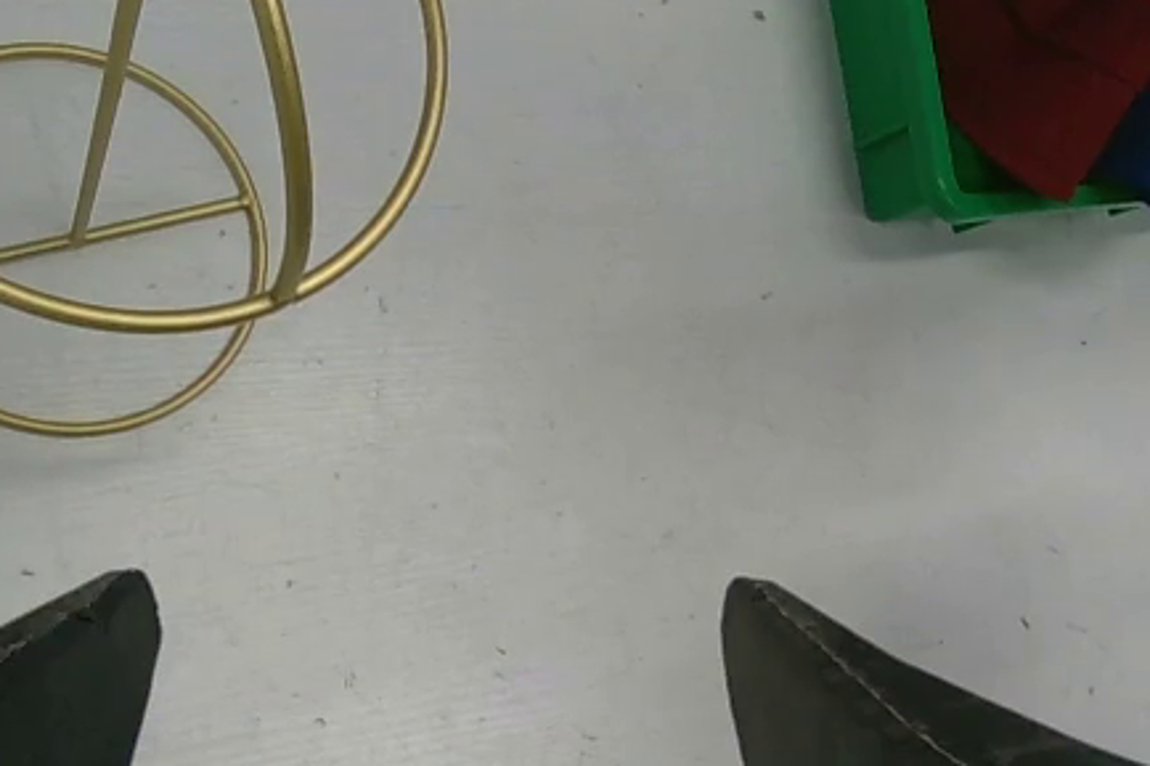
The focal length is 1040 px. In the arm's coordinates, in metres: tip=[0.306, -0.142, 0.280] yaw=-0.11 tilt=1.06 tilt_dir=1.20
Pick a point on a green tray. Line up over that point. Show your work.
Green tray: pixel (920, 168)
Spot straight below the gripper: (167, 604)
Offset right in the picture ≈ 0.323 m
Offset up in the picture ≈ 0.204 m
Picture right, in the arm's axes = (cos(yaw), sin(yaw)) = (cos(-0.11), sin(-0.11)) = (0.994, -0.110)
Picture up, in the arm's axes = (-sin(yaw), cos(yaw)) = (0.110, 0.994)
Move = offset right × picture right + offset up × picture up = 0.323 × (0.994, -0.110) + 0.204 × (0.110, 0.994) = (0.344, 0.167) m
New position = tip + move = (0.306, -0.142) + (0.344, 0.167) = (0.650, 0.025) m
Distance to move = √(0.344² + 0.167²) = 0.382 m
Already lined up (within 0.02 m)? 0.382 ≥ 0.02, so no
